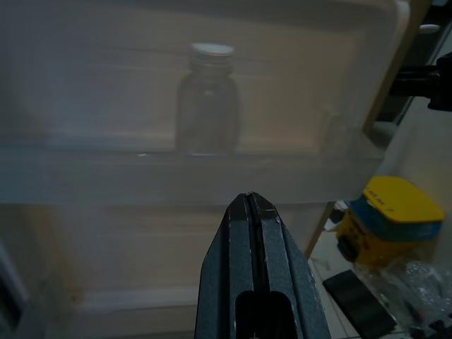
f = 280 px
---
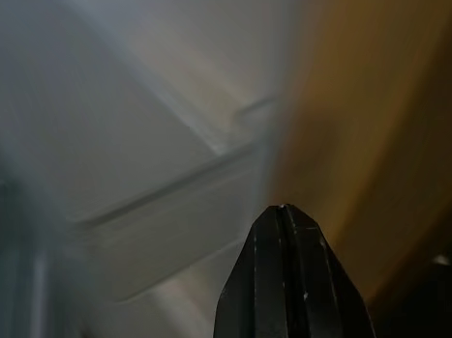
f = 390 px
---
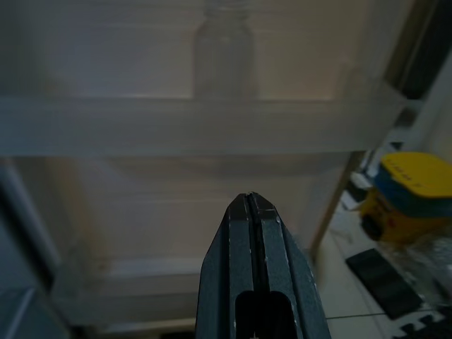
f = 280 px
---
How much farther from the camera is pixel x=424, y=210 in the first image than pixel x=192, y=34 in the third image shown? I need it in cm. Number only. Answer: 60.8
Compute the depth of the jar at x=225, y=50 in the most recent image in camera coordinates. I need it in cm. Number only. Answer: 29.6
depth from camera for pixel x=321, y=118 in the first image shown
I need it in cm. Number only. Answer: 33.9
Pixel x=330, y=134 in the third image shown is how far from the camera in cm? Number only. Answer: 26.8
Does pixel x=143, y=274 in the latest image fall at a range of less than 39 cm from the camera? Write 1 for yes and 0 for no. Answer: 0
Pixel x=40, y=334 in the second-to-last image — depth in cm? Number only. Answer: 48.0
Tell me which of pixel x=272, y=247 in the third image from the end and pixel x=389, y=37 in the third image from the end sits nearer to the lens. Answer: pixel x=272, y=247 in the third image from the end
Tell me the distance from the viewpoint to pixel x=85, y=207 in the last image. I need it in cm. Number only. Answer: 42.2
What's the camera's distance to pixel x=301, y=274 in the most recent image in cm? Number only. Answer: 7.1
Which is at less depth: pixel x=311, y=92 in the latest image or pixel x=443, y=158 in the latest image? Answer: pixel x=311, y=92 in the latest image
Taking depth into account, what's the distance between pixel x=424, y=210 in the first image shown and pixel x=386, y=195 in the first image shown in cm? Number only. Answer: 11.8
